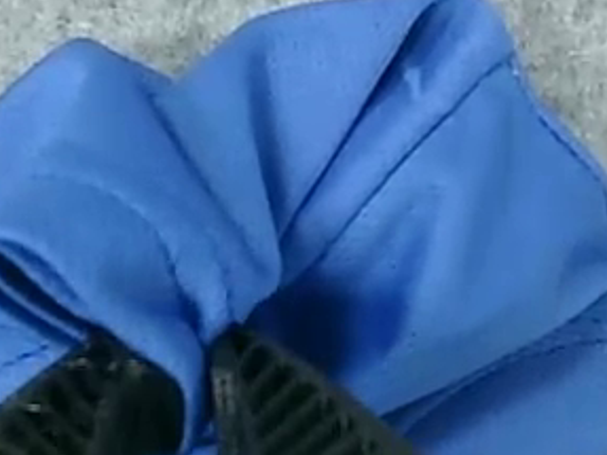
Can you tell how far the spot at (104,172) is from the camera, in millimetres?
The camera is 133 mm from the spot at (104,172).
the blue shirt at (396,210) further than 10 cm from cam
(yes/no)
yes
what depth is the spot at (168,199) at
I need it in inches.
Approximately 5.3 in.
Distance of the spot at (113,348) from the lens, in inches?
I'd estimate 4.9 in.
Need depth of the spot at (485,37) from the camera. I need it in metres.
Approximately 0.153 m.
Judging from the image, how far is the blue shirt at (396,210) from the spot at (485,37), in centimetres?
Around 3.0 cm.
